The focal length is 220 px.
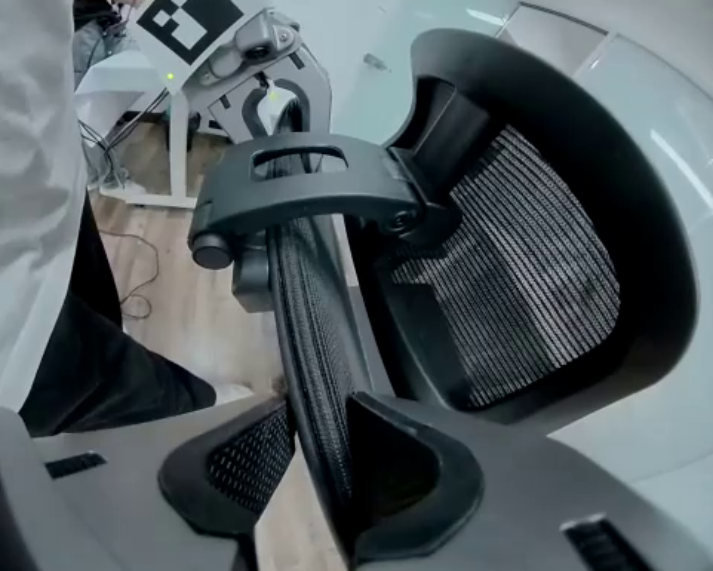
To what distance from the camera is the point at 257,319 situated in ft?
2.813

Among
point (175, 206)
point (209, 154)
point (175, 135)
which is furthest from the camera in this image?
point (209, 154)

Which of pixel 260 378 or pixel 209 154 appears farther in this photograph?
pixel 209 154

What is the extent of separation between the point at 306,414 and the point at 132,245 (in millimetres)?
1115

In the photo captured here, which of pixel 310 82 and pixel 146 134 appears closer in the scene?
pixel 310 82

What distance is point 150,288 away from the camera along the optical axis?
25.83 inches

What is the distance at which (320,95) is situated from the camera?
0.493ft

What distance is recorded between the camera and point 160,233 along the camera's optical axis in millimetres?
761

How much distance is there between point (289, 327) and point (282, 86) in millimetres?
197

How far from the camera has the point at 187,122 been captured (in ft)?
1.842

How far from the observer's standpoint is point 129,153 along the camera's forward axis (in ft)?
2.667

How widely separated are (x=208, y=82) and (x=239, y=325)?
838 mm

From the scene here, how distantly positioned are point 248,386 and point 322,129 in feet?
2.741

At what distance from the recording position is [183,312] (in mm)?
699

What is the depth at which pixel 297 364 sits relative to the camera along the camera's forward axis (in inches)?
3.49

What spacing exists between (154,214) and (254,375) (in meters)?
0.887

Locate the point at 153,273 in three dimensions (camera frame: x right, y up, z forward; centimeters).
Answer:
(-81.0, 4.4, 68.3)

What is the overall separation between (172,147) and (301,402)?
1.025 meters

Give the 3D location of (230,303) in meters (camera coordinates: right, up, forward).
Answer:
(-0.512, -0.076, 0.824)

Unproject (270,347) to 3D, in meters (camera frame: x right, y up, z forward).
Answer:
(-0.339, -0.253, 0.837)

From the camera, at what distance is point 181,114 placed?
1.691 ft

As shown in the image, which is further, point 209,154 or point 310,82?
point 209,154

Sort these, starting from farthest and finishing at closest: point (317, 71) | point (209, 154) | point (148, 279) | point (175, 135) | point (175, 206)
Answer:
point (209, 154) → point (175, 206) → point (148, 279) → point (175, 135) → point (317, 71)
